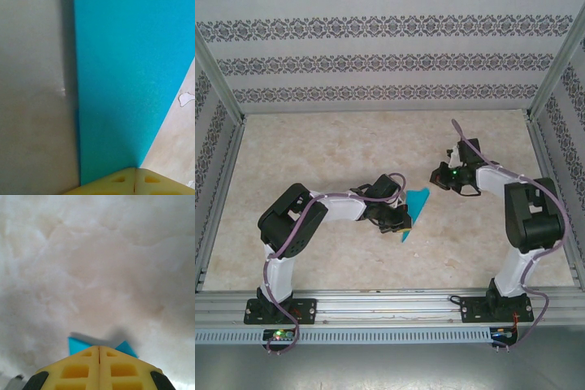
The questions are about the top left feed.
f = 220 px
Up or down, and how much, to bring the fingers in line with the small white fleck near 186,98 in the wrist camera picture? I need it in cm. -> 2.7 centimetres up relative to the gripper axis.
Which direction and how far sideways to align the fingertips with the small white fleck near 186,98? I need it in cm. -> 2.4 centimetres right to line up with the small white fleck near 186,98.
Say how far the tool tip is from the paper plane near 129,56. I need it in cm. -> Distance is 5.5 centimetres.
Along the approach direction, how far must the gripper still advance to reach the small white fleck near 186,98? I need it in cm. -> 2.3 centimetres from the fingertips.
